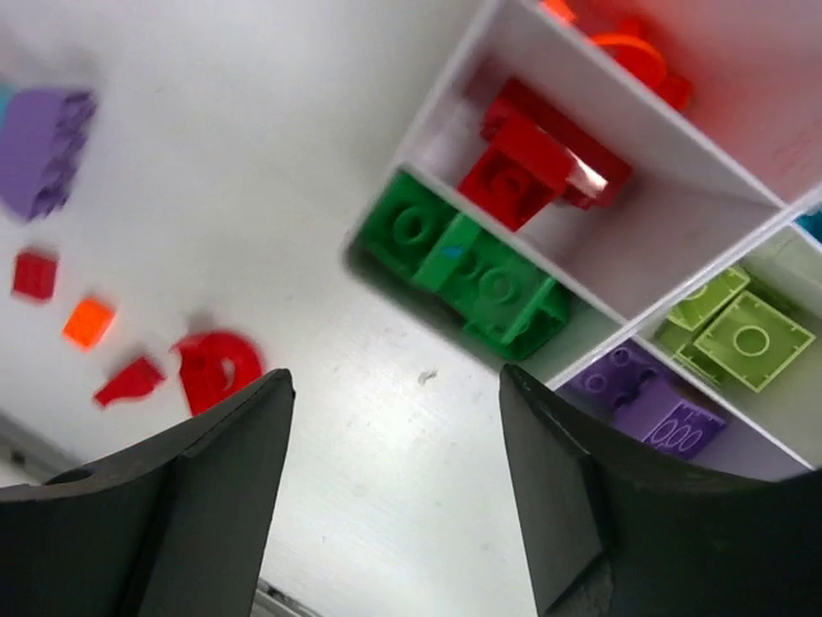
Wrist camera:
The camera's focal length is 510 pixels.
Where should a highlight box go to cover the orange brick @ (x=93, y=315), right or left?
left

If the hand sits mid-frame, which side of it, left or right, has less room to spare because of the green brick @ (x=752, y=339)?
right

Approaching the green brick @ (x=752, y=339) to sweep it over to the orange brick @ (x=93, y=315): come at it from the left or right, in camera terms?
right

